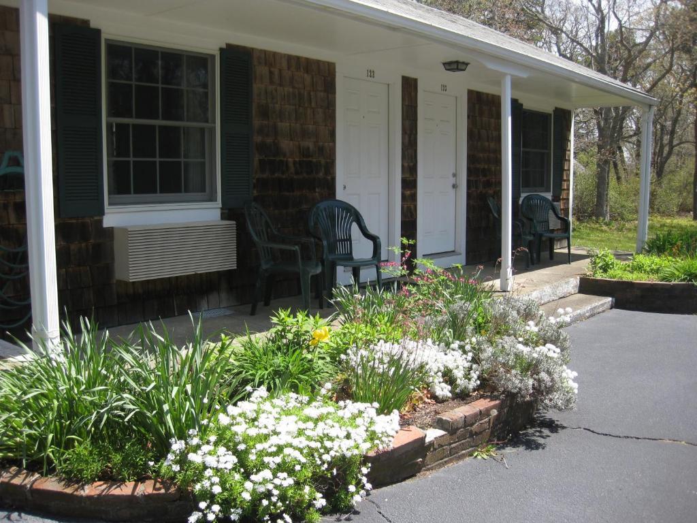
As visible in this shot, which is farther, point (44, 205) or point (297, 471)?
point (44, 205)

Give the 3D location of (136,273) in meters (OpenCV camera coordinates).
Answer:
(-1.64, 0.09, 5.70)

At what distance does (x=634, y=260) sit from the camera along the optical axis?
9.02 meters

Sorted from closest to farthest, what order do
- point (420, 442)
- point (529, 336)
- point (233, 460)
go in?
point (233, 460) → point (420, 442) → point (529, 336)

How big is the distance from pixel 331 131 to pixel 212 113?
1495 millimetres

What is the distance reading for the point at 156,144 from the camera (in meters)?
6.12

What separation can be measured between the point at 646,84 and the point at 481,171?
15.0 meters

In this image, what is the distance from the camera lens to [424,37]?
613 cm

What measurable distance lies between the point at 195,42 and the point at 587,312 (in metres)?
4.68

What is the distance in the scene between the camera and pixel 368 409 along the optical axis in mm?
3422

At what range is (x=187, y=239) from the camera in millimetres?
6059

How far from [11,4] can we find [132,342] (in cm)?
245

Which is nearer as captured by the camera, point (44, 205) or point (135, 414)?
point (135, 414)

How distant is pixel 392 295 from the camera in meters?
5.16

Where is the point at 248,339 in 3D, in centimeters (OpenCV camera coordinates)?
(-55, 43, 407)

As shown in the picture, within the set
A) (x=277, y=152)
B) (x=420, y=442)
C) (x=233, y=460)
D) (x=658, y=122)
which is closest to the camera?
(x=233, y=460)

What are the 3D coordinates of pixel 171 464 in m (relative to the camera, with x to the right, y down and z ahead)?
(-0.71, 0.81, 2.96)

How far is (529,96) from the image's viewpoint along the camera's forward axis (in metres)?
10.9

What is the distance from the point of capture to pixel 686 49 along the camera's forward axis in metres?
18.8

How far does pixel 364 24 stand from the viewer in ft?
19.2

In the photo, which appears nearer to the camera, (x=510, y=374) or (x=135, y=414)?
(x=135, y=414)

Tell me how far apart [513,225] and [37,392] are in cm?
828

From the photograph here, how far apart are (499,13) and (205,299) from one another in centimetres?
1546
